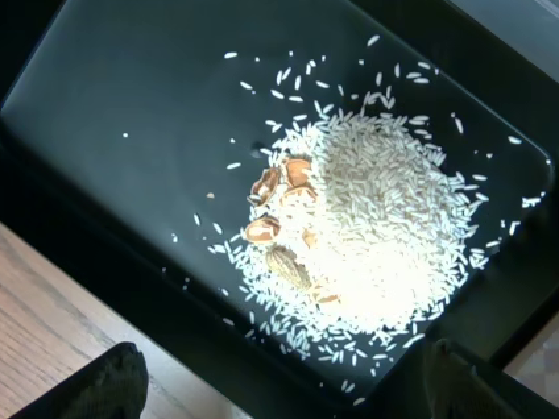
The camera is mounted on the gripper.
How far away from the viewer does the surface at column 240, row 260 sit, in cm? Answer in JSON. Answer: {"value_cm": 22.2}
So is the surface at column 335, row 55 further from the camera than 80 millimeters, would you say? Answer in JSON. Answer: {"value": true}
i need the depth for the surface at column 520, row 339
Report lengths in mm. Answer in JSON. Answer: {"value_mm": 208}
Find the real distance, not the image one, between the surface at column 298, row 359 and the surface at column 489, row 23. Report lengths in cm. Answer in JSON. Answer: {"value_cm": 17.6}
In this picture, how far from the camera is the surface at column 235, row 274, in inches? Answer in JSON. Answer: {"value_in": 8.8}
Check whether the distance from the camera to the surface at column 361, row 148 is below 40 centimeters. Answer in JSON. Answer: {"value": true}
